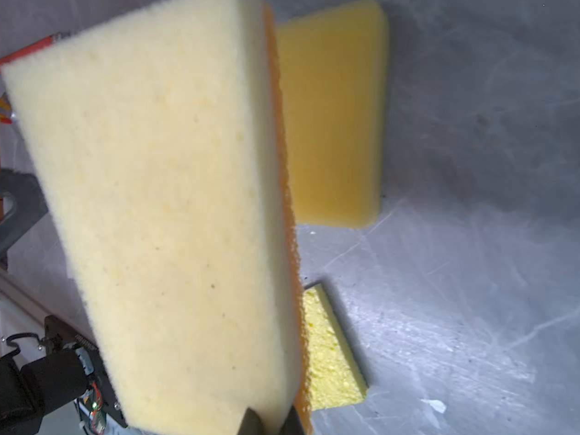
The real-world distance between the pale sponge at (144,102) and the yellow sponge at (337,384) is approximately 19.8 cm.
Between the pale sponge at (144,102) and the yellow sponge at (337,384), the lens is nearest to the pale sponge.
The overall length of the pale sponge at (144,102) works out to 10.0 cm.
